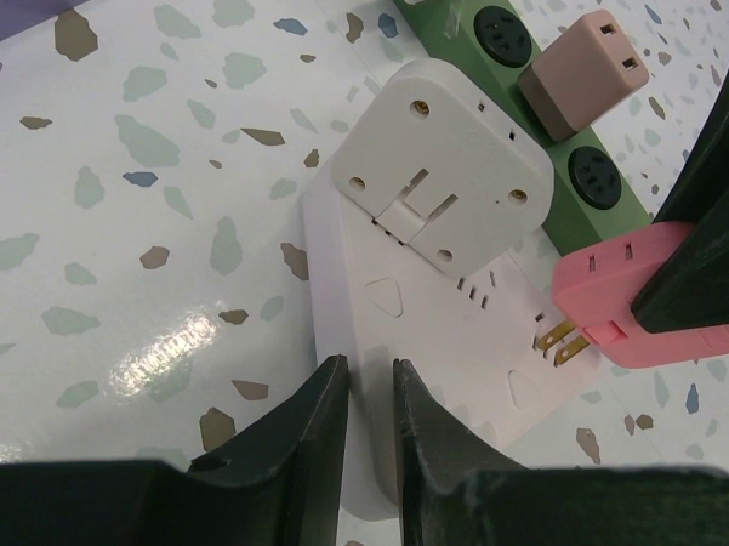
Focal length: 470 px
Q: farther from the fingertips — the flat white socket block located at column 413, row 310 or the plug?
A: plug
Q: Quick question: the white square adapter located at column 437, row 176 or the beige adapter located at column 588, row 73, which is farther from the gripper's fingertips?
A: beige adapter
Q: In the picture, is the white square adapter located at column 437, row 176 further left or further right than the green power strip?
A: left
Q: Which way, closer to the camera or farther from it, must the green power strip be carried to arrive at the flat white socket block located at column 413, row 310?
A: closer
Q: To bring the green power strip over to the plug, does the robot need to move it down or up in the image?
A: down
